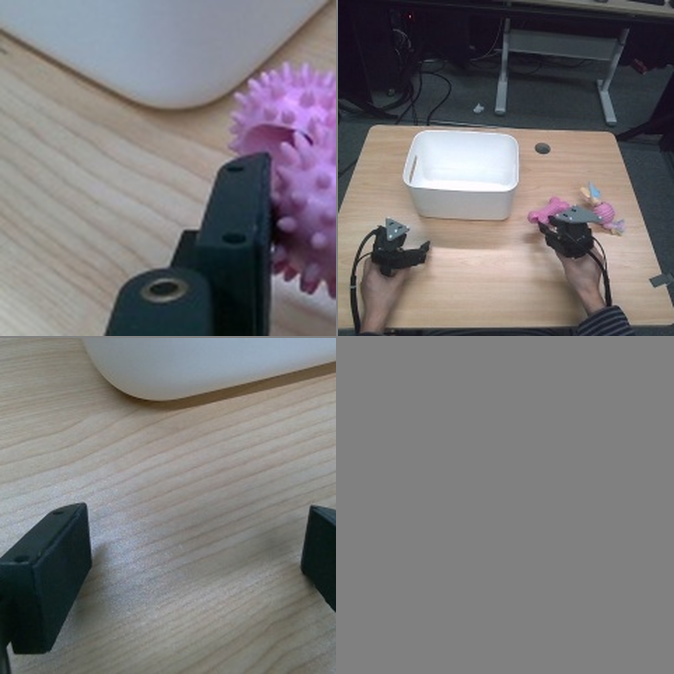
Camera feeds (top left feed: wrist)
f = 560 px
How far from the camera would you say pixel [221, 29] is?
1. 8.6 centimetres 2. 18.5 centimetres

2. 18.5 centimetres

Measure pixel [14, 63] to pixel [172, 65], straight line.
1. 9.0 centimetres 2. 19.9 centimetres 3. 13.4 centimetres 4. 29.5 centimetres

1. 9.0 centimetres

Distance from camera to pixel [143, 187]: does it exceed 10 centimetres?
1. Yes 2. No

1. Yes

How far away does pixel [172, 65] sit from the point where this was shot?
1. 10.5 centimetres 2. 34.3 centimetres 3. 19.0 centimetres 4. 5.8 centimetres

3. 19.0 centimetres

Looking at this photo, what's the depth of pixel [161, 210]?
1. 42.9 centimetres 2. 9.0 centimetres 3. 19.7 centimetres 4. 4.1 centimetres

3. 19.7 centimetres

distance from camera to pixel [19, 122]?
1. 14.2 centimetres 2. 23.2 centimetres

2. 23.2 centimetres

